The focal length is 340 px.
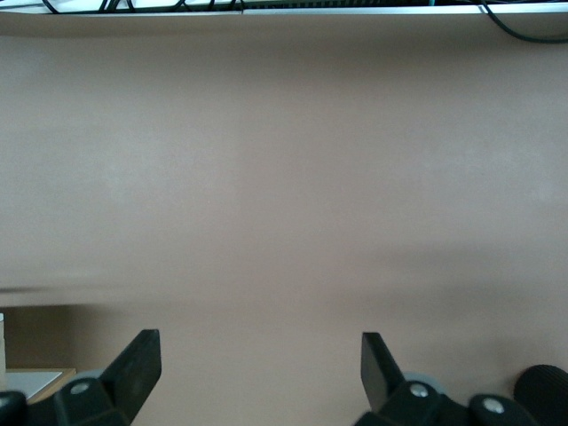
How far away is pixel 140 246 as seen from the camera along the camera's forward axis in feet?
1.756

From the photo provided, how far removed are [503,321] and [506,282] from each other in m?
0.062

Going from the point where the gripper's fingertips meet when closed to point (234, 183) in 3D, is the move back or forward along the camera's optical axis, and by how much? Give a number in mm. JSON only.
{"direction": "forward", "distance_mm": 363}

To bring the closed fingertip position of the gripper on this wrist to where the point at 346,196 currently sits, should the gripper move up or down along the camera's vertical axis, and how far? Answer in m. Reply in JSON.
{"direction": "up", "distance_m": 0.087}

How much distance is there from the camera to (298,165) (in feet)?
1.719

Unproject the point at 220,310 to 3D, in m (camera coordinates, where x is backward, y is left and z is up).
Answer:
(-0.539, 0.103, -0.151)

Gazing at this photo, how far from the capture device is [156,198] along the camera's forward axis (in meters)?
0.530

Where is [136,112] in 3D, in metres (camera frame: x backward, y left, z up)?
(-0.523, 0.230, 0.156)

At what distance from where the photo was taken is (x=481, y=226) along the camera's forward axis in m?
0.525

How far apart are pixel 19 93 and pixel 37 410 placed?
1.941 ft

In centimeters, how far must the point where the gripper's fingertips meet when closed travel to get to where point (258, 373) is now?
42.7

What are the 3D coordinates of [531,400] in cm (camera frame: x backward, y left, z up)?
(-50.3, -36.2, -27.5)

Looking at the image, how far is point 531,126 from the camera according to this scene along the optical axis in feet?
1.691

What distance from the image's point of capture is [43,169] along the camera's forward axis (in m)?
0.530

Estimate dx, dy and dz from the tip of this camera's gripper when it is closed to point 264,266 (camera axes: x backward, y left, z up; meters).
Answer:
(-0.370, 0.022, -0.021)

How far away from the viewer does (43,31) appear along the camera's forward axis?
0.517 metres

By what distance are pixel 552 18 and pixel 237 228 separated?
1.852ft

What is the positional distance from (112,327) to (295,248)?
0.320m

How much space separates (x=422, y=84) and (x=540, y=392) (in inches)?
19.01

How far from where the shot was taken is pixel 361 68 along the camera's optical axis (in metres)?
0.514

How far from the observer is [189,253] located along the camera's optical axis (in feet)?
1.754

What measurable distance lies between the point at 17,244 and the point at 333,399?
0.559m
